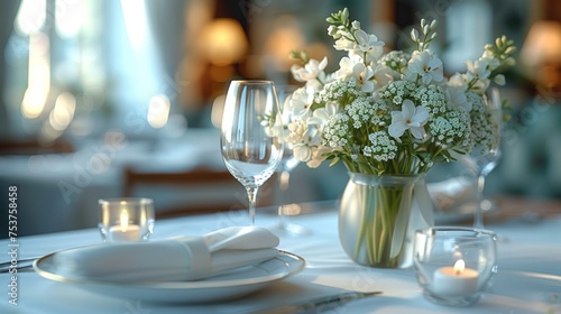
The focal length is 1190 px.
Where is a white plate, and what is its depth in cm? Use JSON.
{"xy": [184, 289], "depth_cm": 113.8}
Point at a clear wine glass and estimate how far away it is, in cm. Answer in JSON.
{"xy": [286, 168], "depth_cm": 169.7}
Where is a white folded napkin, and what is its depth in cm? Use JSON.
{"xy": [169, 256], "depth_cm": 117.6}
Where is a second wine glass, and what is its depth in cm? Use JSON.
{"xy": [251, 135], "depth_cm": 137.9}
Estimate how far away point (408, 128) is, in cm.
130.3
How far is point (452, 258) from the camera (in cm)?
117.7
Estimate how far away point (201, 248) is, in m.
1.202
